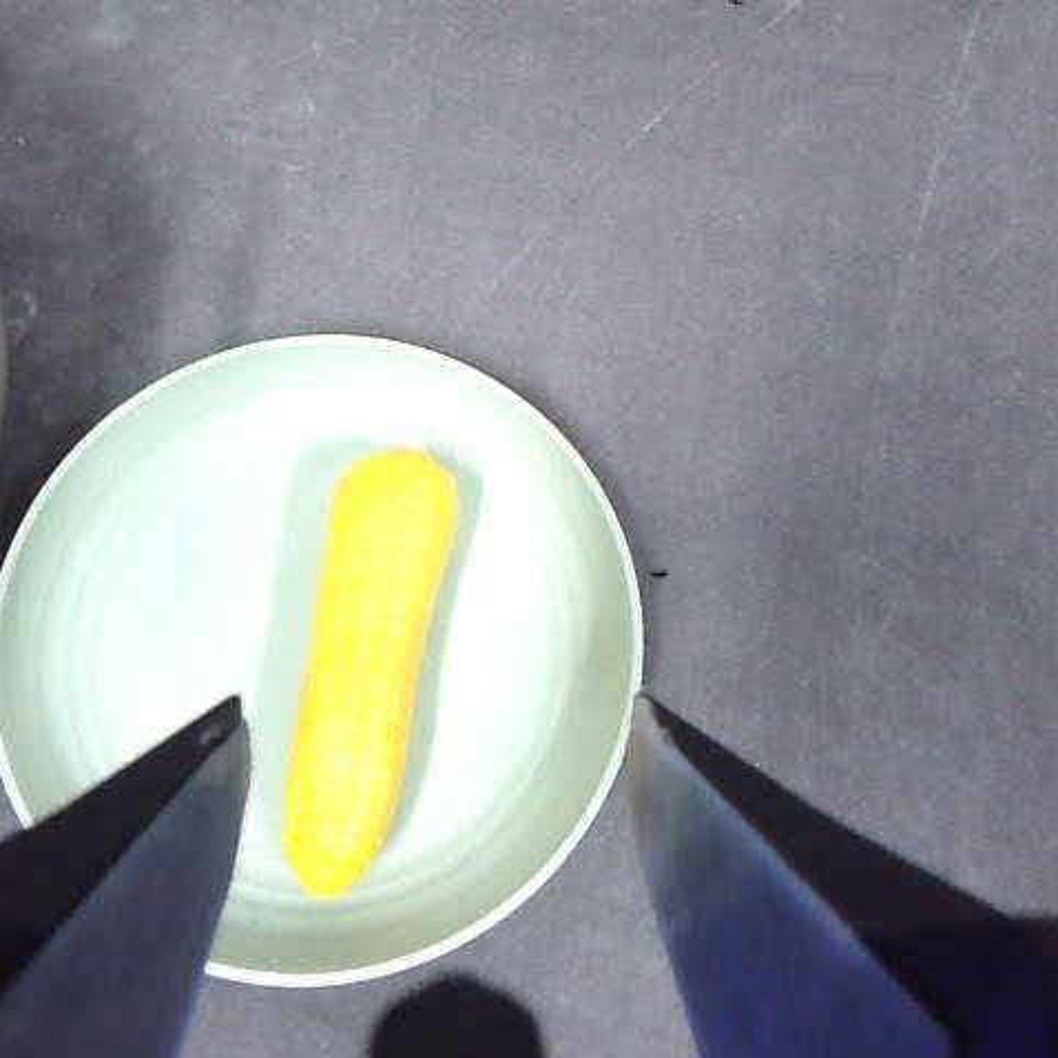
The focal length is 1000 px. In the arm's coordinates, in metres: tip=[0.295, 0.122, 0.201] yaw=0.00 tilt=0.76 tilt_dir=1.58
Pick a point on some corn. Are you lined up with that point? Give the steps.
Corn: at (395, 503)
Going straight down, the gripper lands at: (435, 840)
Gap right in the image ≈ -0.013 m
Gap up in the image ≈ 0.092 m
Image right, in the arm's axes = (cos(yaw), sin(yaw)) = (cos(0.00), sin(0.00)) = (1.000, 0.000)
Image up, in the arm's axes = (-sin(yaw), cos(yaw)) = (0.000, 1.000)
Move = gap right * image right + gap up * image up = -0.013 * (1.000, 0.000) + 0.092 * (0.000, 1.000) = (-0.013, 0.092) m
New position = tip + move = (0.295, 0.122) + (-0.013, 0.092) = (0.282, 0.214) m
Length of the move = sqrt((-0.013)^2 + 0.092^2) = 0.093 m
Lined up (within 0.02 m)? 0.093 >= 0.02, so no
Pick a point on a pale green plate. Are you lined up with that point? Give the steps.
Pale green plate: at (153, 596)
Going straight down, the gripper lands at: (435, 840)
Gap right in the image ≈ -0.093 m
Gap up in the image ≈ 0.075 m
Image right, in the arm's axes = (cos(yaw), sin(yaw)) = (cos(0.00), sin(0.00)) = (1.000, 0.000)
Image up, in the arm's axes = (-sin(yaw), cos(yaw)) = (0.000, 1.000)
Move = gap right * image right + gap up * image up = -0.093 * (1.000, 0.000) + 0.075 * (0.000, 1.000) = (-0.093, 0.075) m
New position = tip + move = (0.295, 0.122) + (-0.093, 0.075) = (0.202, 0.197) m
Length of the move = sqrt((-0.093)^2 + 0.075^2) = 0.119 m
Lined up (within 0.02 m)? 0.119 >= 0.02, so no
